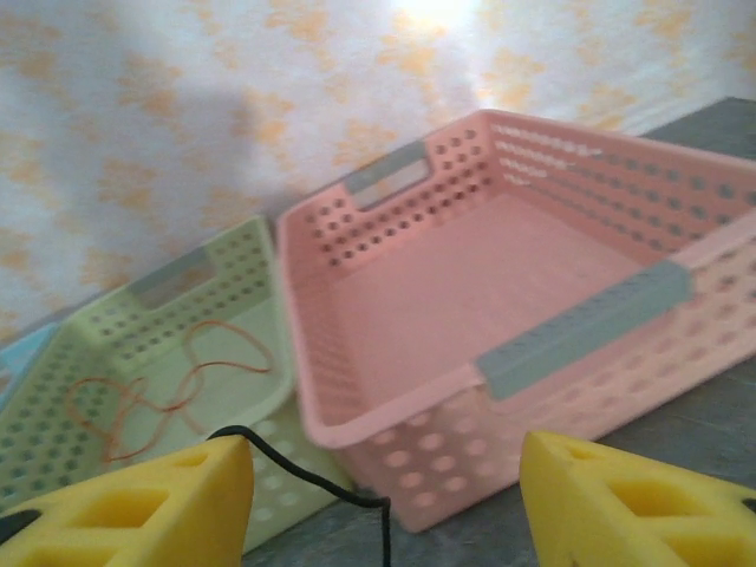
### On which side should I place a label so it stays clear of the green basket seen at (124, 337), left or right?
Right

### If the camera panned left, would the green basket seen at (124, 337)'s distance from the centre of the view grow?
No

